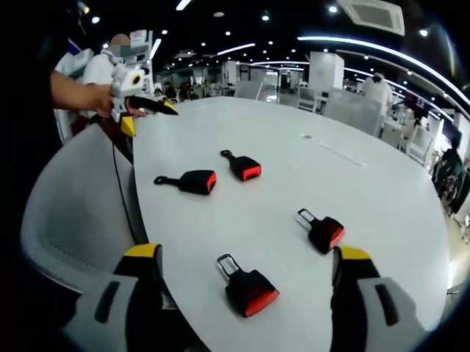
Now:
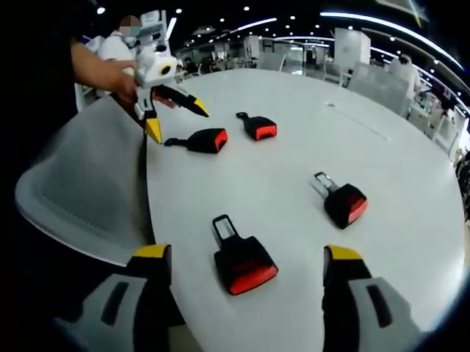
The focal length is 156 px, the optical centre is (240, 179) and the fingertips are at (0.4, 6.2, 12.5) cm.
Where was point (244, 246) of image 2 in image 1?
[249, 278]
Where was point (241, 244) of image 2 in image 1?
[246, 277]
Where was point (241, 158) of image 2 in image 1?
[231, 199]
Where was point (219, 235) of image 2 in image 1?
[225, 271]
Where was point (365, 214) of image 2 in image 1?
[343, 240]
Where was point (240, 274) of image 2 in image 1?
[249, 299]
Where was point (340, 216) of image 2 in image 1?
[322, 244]
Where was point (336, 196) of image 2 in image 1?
[318, 228]
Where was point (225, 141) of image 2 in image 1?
[214, 183]
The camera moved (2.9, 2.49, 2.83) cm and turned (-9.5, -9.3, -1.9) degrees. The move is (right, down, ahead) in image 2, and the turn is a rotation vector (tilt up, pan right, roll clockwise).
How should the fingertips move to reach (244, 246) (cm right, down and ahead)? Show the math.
Match in image 1: (249, 278)
Lens distortion: large, but it has little effect on this depth
With the camera's turn undone = (249, 278) rotated by (9.5, 9.3, 1.9) degrees = (270, 247)
Disparity in x = 270 - 244 = 26 px
Pixels from centre = 270 - 240 = 30 px
Depth = (focal length × move right - pixels from centre × move ahead) / disparity = (156 × 2.9 - 30 × 2.83) / 26 = (452.4 - 84.9) / 26 = 367.5 / 26 = 14.1 cm
Right of the camera ≈ 0.4 cm
Down from the camera ≈ 6.4 cm
Offset = (right, down, depth) - fingertips = (0.4, 6.4, 14.1) - (0.4, 6.2, 12.5) = (0.0, 0.2, 1.6) cm
Would closing now pinch that exact spot? no
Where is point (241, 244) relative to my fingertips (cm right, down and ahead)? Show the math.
Match in image 1: (246, 277)
Lens distortion: large, but it has little effect on this depth
With the camera's turn undone = (246, 277) rotated by (9.5, 9.3, 1.9) degrees = (268, 246)
Disparity in x = 268 - 241 = 27 px
Pixels from centre = 268 - 240 = 28 px
Depth = (focal length × move right - pixels from centre × move ahead) / disparity = (156 × 2.9 - 28 × 2.83) / 27 = (452.4 - 79.24) / 27 = 373.16 / 27 = 13.8 cm
Right of the camera ≈ 0.2 cm
Down from the camera ≈ 6.1 cm
Offset = (right, down, depth) - fingertips = (0.2, 6.1, 13.8) - (0.4, 6.2, 12.5) = (-0.2, -0.1, 1.3) cm
Would closing now pinch that exact spot? maybe
